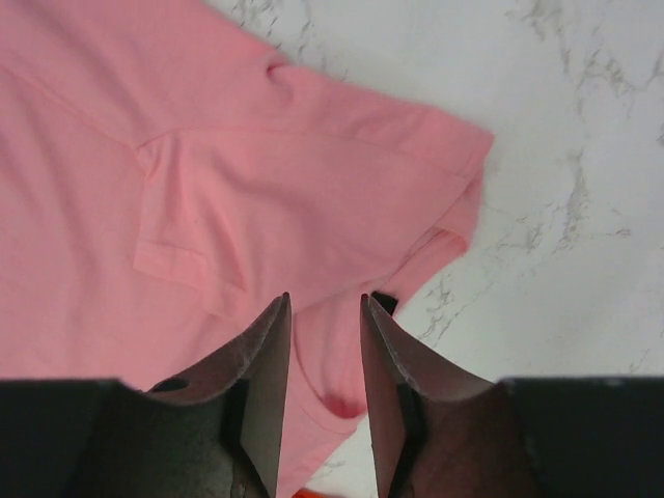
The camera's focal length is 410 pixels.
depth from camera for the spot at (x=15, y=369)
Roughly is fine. 27 cm
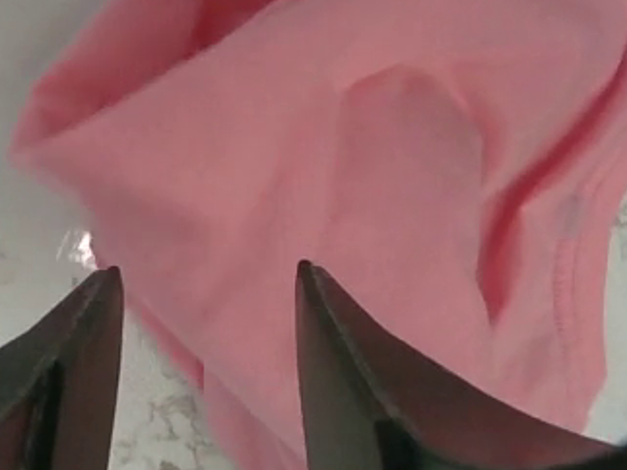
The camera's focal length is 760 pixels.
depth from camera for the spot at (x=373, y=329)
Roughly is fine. 11 cm
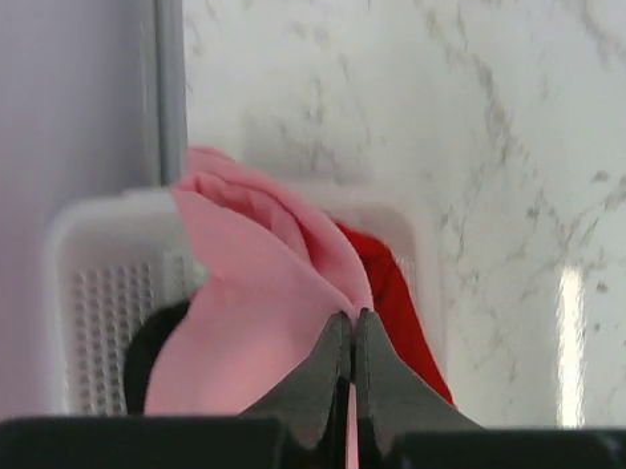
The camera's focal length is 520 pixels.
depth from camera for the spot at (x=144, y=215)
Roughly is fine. 37 cm
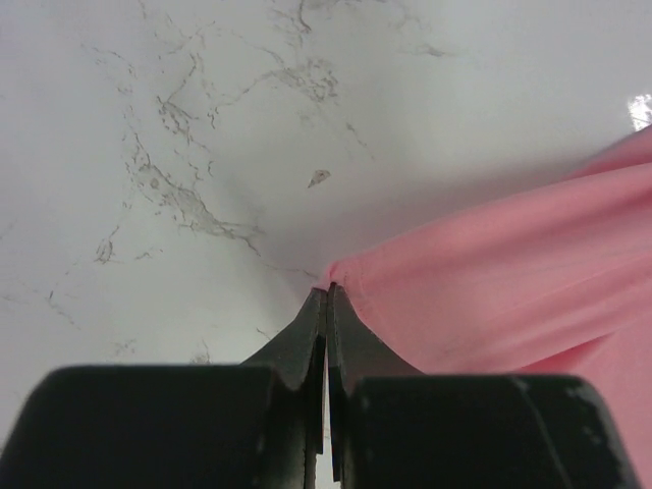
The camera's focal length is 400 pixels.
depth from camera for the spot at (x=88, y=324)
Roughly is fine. 20 cm
